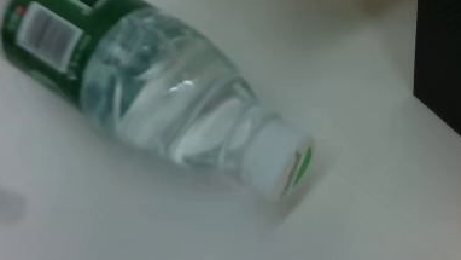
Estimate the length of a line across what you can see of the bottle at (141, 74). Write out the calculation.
Real size: about 5.9 cm
Opposite edges: (109, 133), (174, 17)
Size in the image = sqrt((174 - 109)^2 + (133 - 17)^2) = 133 px
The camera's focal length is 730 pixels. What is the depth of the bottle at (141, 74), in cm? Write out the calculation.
Depth = focal length * real size / size in the image = 730 * 5.9 / 133 = 32.4 cm
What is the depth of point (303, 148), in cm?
29.8
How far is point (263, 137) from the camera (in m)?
0.298
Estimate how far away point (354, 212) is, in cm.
32.3
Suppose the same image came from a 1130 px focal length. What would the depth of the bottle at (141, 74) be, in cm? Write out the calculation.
Depth = focal length * real size / size in the image = 1130 * 5.9 / 133 = 50.1 cm
